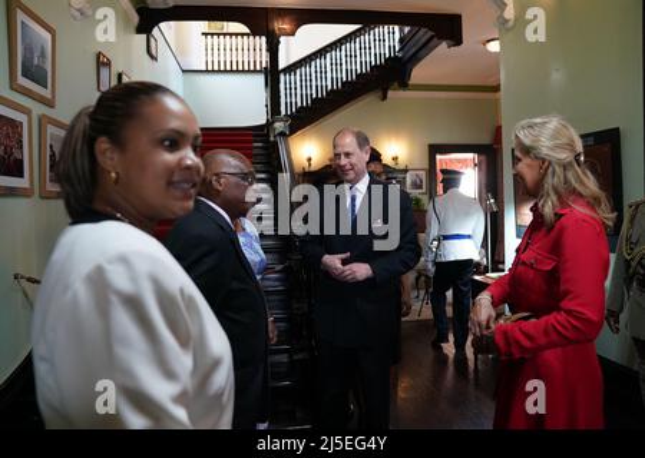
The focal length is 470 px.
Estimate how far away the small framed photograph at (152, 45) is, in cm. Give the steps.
Edge pixels: (152, 33), (152, 60)
Real span ≈ 35.8 cm
Span in pixels = 60 − 33 = 27 px
Distance from the camera = focal length × real span ÷ span in pixels = 470 × 35.8 ÷ 27 = 623.2 cm
